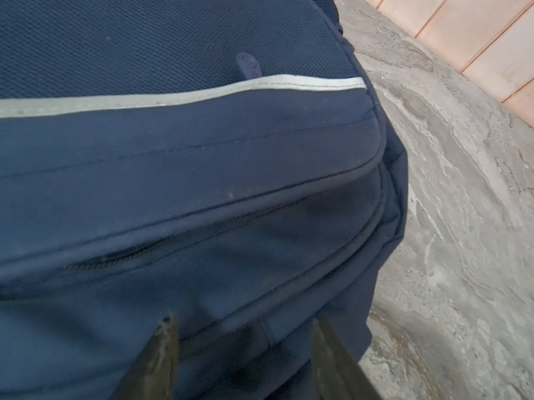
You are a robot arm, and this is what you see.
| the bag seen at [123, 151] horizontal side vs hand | Left. |
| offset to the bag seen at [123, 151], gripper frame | Left by 4.2 cm, up by 4.3 cm and forward by 3.8 cm. |
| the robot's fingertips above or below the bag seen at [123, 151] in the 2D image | Below. |
